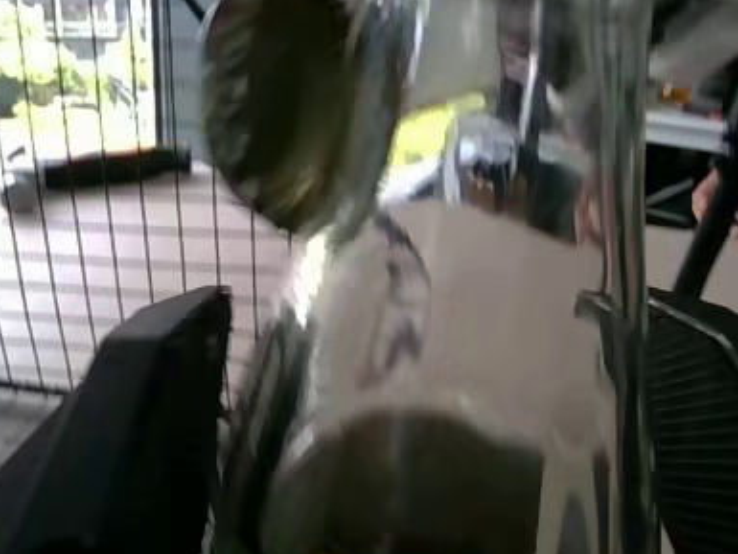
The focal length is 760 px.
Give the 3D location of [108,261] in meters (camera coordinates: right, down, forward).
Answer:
(-0.159, -0.009, 0.460)

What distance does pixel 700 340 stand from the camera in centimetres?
7.8

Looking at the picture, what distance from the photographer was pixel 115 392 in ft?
0.234

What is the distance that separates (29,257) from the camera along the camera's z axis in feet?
1.505

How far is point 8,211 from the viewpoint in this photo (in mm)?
520

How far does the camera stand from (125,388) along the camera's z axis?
72mm

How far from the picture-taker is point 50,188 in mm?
567

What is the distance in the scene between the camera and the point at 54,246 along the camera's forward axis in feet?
1.571

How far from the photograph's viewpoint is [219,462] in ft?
0.263

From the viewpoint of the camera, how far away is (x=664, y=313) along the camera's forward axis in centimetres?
8.4

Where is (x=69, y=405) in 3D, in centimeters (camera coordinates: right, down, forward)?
(-2.8, 1.2, 7.0)
